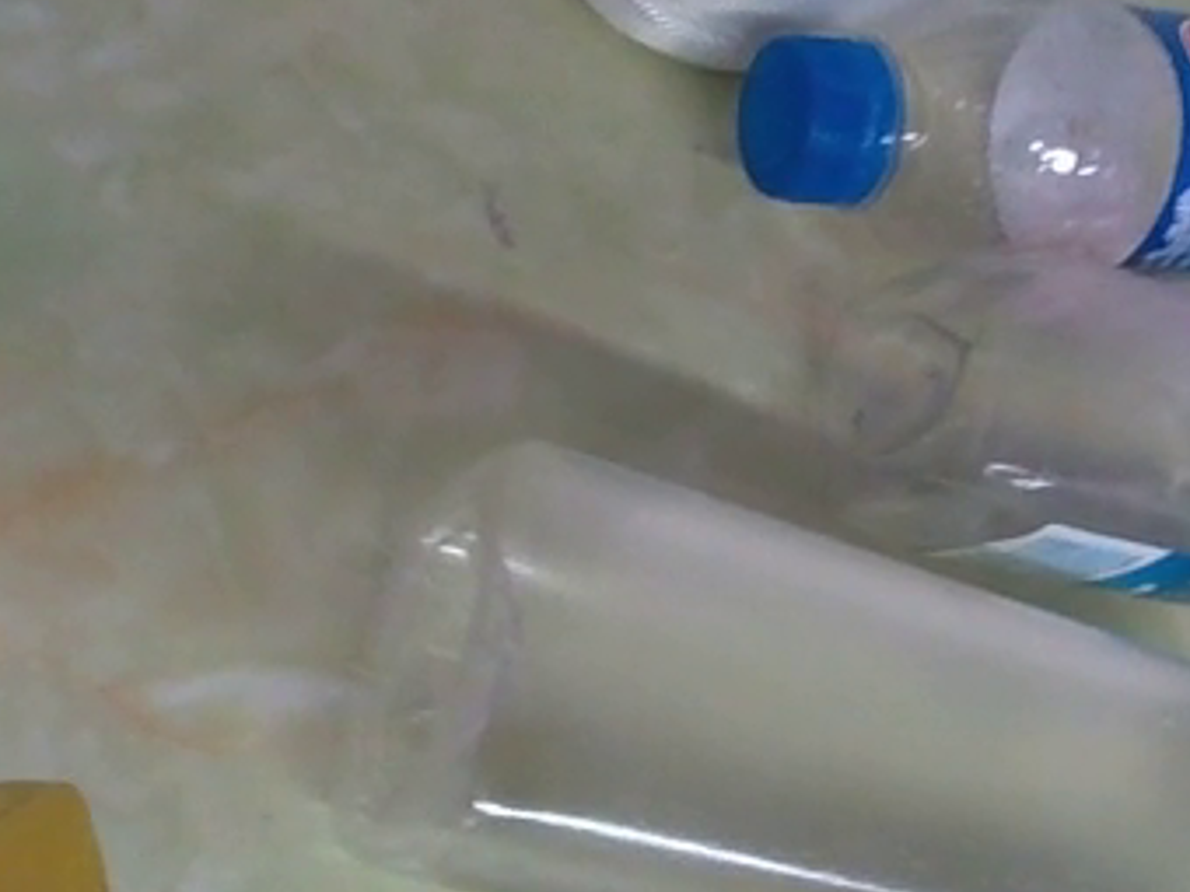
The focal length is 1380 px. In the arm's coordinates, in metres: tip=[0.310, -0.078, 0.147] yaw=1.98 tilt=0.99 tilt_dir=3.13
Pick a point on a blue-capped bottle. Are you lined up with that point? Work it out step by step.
Blue-capped bottle: pixel (1030, 113)
Where the gripper would land if it went straight down: (399, 802)
Offset right in the image ≈ 0.101 m
Offset up in the image ≈ 0.122 m
Image right, in the arm's axes = (cos(yaw), sin(yaw)) = (cos(1.98), sin(1.98)) = (-0.398, 0.917)
Image up, in the arm's axes = (-sin(yaw), cos(yaw)) = (-0.917, -0.398)
Move = offset right · image right + offset up · image up = 0.101 · (-0.398, 0.917) + 0.122 · (-0.917, -0.398) = (-0.152, 0.044) m
Target = tip + move = (0.310, -0.078) + (-0.152, 0.044) = (0.158, -0.034) m
Length of the move = √((-0.152)² + 0.044²) = 0.158 m
Lined up (within 0.02 m)? 0.158 ≥ 0.02, so no
